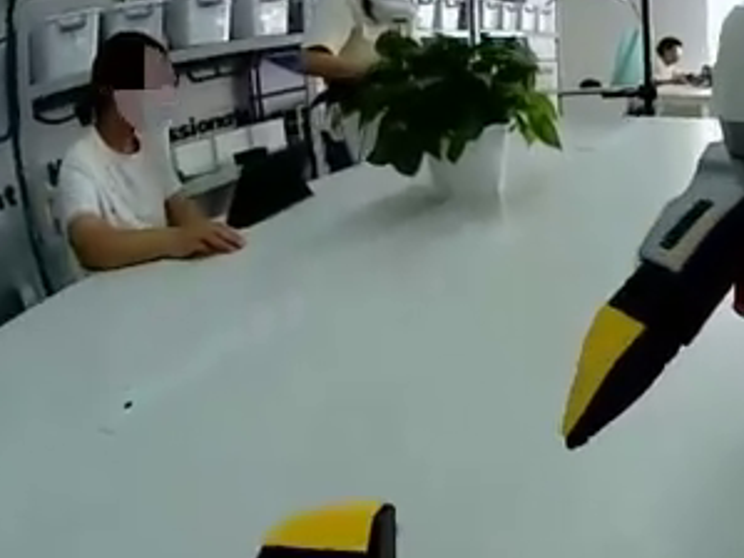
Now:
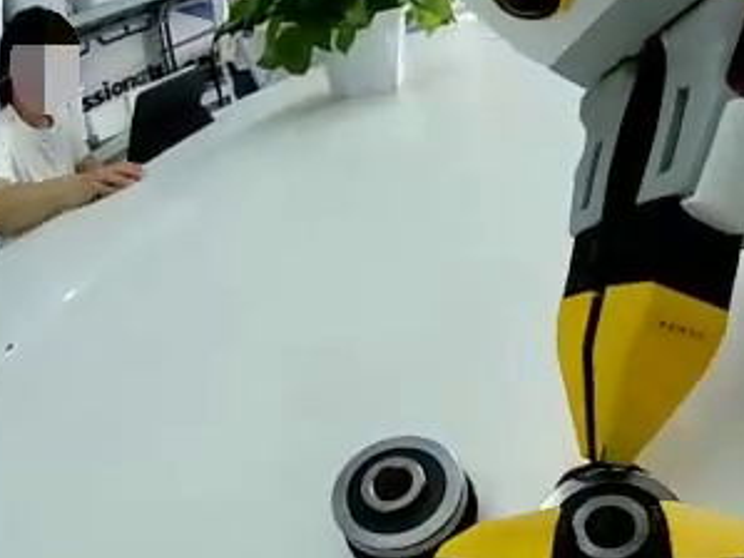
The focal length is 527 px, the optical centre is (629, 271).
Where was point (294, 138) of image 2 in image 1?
[407, 243]
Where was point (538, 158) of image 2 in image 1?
hidden
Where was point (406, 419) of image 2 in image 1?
[563, 551]
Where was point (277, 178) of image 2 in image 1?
[399, 290]
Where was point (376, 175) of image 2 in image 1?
[500, 310]
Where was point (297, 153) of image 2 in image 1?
[414, 264]
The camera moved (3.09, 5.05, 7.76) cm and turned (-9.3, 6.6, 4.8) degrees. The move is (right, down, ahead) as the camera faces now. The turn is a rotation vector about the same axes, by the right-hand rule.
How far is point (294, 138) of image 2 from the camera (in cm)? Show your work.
Match in image 1: (407, 243)
Lens distortion: too large to triangulate
Depth by eye: about 54.4 cm
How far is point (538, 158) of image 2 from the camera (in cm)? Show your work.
Match in image 1: hidden, so can't triangulate
Depth by eye: about 40.1 cm
